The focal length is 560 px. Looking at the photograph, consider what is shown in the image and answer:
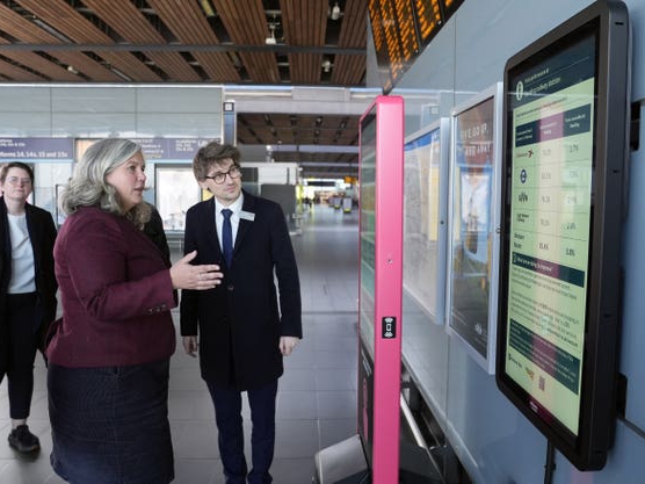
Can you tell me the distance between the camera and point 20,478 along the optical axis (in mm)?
3139

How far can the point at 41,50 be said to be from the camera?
841 cm

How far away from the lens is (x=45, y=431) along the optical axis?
3.82 meters

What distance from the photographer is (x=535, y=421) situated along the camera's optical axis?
1.57 m

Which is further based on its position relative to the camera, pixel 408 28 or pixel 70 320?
pixel 408 28

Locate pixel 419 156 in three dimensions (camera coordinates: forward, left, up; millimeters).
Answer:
(3246, -558, 495)

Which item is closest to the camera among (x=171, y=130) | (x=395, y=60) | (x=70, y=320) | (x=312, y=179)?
(x=70, y=320)

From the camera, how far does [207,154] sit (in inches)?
100

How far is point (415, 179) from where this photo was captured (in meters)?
3.32

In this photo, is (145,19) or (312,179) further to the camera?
(312,179)

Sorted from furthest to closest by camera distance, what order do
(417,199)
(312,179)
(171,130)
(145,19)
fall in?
(312,179) → (171,130) → (145,19) → (417,199)

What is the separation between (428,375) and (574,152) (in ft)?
8.43

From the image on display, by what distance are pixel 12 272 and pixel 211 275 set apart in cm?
198

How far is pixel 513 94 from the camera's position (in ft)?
5.41

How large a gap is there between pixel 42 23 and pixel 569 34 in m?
7.76

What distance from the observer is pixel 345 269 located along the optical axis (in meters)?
12.2

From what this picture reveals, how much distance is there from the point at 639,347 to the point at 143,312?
4.64ft

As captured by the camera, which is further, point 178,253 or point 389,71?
point 178,253

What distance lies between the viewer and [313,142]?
25451mm

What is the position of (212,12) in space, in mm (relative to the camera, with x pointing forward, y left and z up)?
(6943, 1366, 2859)

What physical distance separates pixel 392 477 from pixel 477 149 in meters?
1.31

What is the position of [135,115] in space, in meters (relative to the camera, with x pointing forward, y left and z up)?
(11.14, 3.75, 2.53)

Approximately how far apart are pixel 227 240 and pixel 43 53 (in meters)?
7.93
